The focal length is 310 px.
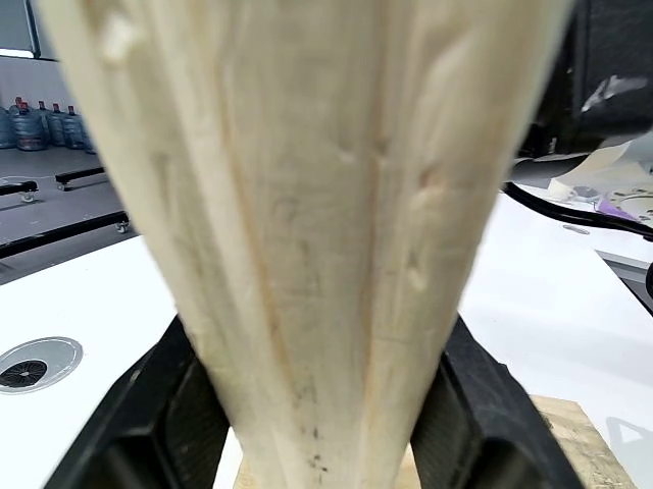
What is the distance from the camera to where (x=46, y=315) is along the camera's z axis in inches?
10.32

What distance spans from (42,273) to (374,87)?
1.302ft

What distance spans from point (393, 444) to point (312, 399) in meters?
0.021

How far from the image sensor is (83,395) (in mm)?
208

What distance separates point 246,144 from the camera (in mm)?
38

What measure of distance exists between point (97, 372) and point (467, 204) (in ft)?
0.900

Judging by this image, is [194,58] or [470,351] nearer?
[194,58]

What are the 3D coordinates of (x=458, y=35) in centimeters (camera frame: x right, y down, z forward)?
(1.4, -2.4, 3.2)

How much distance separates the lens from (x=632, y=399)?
11.41 inches

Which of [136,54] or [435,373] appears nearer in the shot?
[136,54]

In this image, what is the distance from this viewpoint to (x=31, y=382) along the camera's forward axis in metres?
0.209

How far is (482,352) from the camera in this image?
61 mm

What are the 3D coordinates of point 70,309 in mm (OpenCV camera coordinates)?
(-225, 37, 273)

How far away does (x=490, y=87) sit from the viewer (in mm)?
35

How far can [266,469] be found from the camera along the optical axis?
0.075m

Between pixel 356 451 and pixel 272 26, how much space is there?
0.245 feet

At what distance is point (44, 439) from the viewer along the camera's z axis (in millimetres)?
180

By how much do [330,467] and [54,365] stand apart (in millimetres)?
251

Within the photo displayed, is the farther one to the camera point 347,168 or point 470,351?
point 470,351

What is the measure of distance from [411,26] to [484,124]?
1.3 cm

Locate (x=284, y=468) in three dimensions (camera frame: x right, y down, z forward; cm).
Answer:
(-1.0, 4.7, 7.3)
